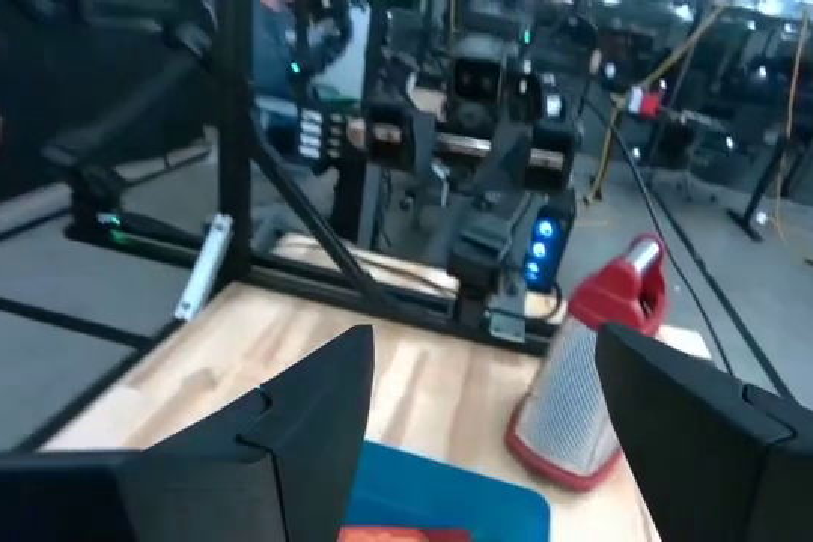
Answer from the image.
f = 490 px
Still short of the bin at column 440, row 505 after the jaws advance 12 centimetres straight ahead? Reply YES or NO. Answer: YES
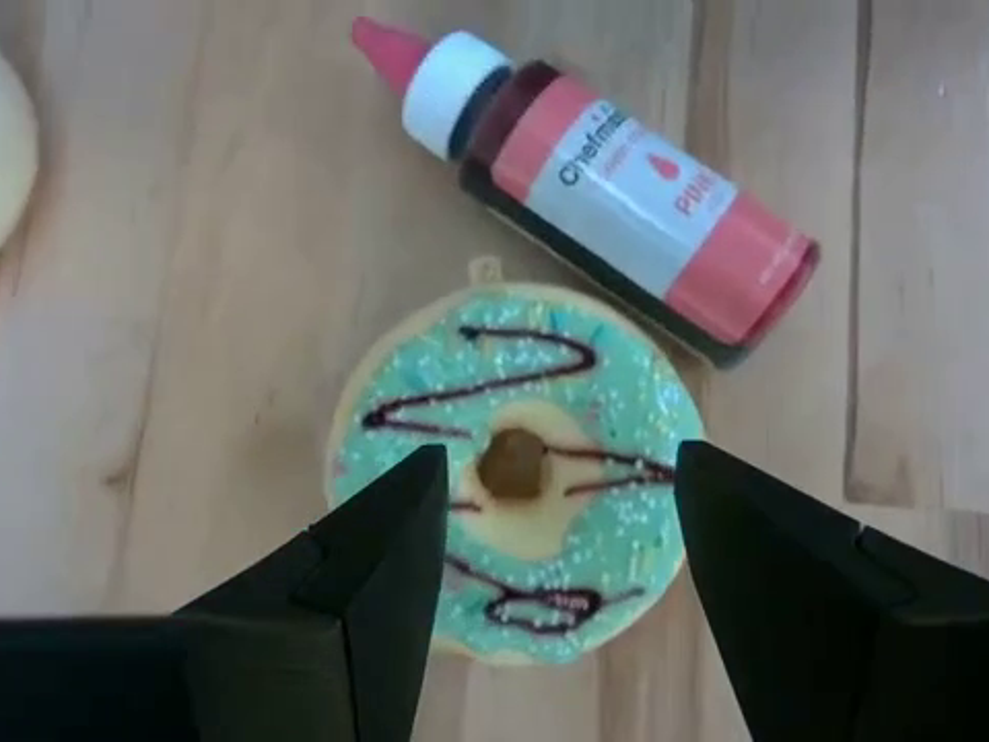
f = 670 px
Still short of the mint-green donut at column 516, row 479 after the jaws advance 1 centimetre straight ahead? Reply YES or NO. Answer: YES
